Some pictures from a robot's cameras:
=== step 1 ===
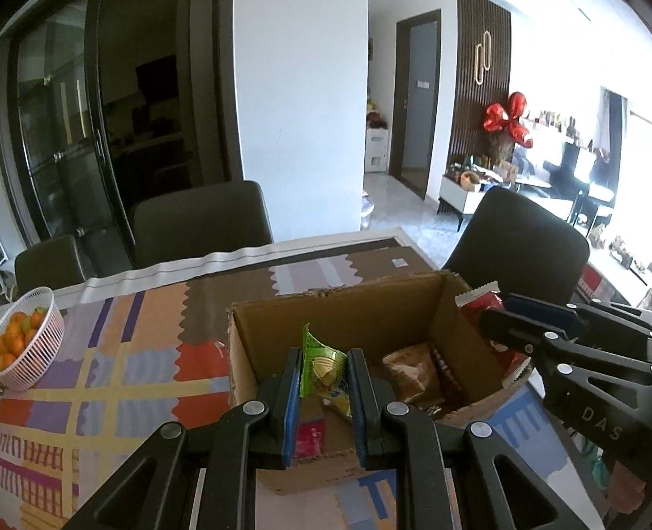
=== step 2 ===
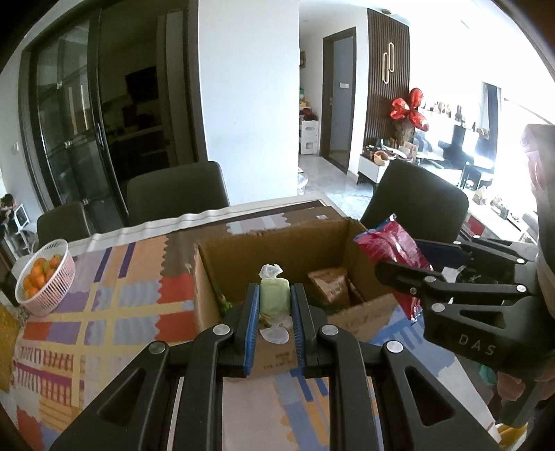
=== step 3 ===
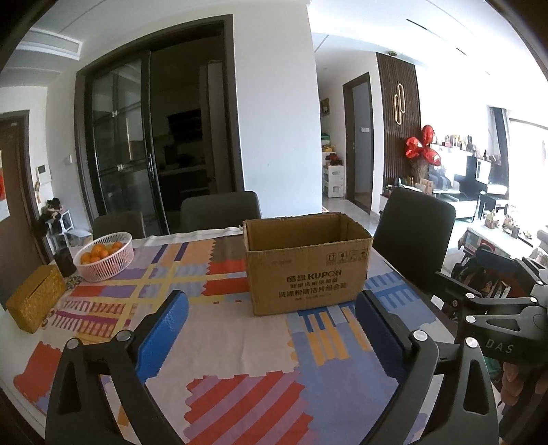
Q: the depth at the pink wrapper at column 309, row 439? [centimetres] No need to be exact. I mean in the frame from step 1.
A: 25
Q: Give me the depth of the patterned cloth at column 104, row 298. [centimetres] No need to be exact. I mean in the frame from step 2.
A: 35
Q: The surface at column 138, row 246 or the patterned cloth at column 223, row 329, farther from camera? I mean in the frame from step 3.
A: surface at column 138, row 246
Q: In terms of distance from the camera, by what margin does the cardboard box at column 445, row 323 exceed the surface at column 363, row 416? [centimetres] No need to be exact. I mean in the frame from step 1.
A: 22
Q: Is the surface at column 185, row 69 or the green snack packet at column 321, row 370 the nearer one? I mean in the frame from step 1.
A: green snack packet at column 321, row 370
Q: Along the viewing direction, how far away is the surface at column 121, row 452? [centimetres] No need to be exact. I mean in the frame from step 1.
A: 22
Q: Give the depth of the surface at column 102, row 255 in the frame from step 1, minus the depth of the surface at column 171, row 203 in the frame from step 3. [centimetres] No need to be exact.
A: -195
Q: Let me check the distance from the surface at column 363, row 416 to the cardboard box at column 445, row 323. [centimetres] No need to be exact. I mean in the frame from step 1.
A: 26
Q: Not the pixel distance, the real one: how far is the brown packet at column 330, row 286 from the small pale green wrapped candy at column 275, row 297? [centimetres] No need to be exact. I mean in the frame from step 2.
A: 23
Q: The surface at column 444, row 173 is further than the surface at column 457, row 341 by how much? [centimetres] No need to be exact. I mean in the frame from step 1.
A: 201
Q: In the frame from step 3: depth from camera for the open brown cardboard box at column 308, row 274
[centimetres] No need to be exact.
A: 36
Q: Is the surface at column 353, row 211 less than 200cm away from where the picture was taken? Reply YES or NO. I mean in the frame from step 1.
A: YES
